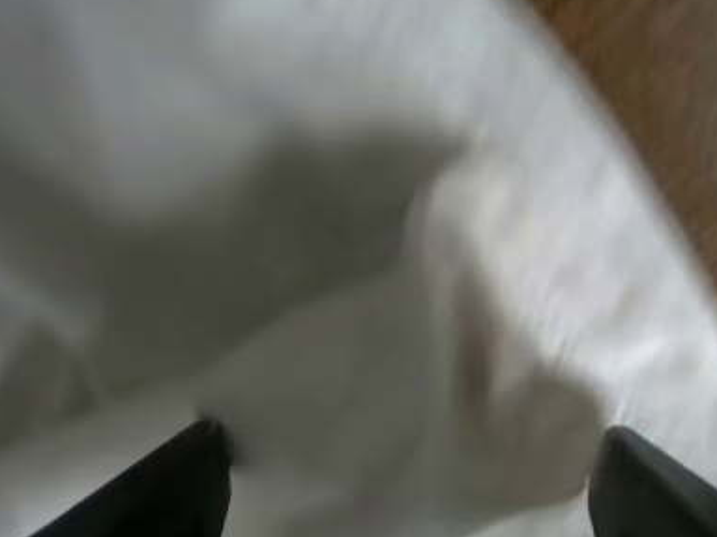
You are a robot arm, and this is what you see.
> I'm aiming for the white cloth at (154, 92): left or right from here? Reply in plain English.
Left!
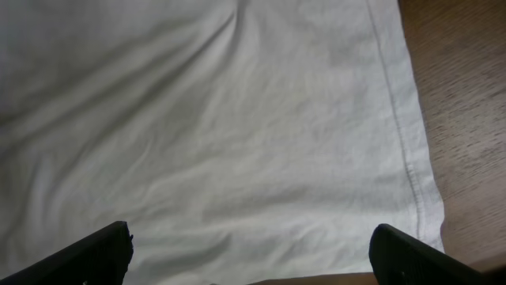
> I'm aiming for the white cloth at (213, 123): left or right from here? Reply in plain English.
Left!
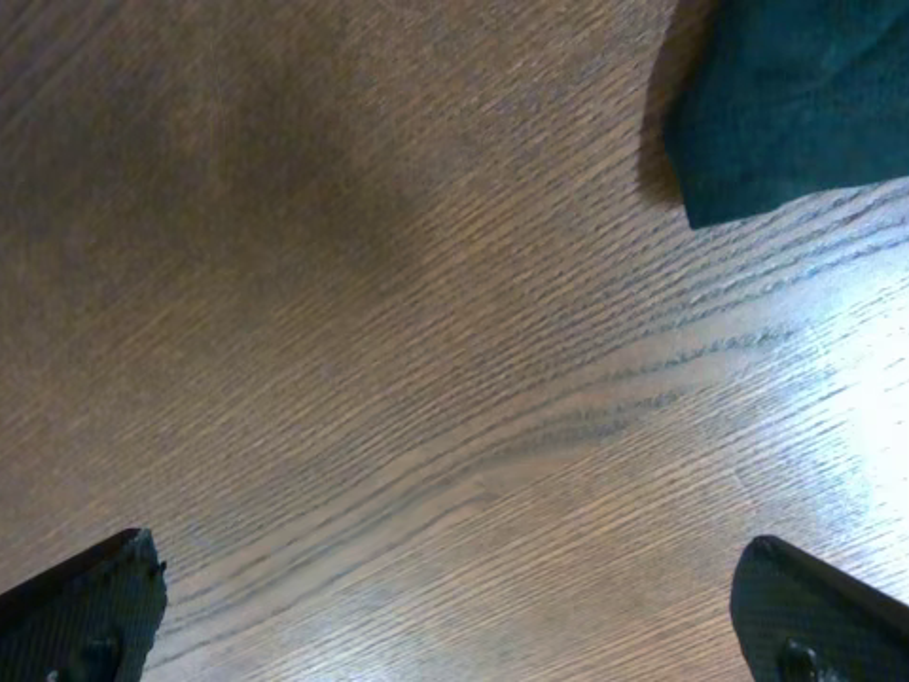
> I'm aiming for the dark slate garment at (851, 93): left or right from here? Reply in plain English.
Right!
